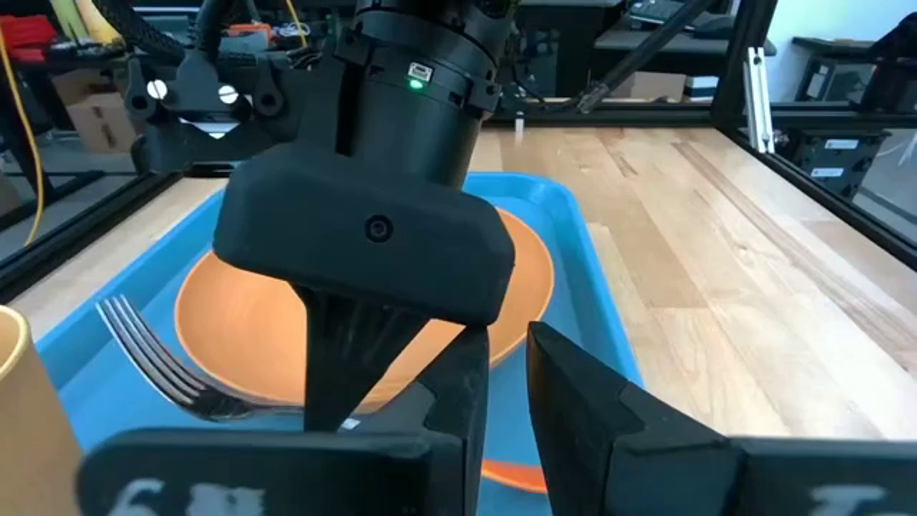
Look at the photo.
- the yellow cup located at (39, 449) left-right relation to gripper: Left
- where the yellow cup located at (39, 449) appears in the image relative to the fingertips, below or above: Below
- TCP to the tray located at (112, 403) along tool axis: 12.6 centimeters
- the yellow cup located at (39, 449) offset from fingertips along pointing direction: 2.9 centimeters
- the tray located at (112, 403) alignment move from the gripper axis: Left 21.4 centimeters; down 11.3 centimeters
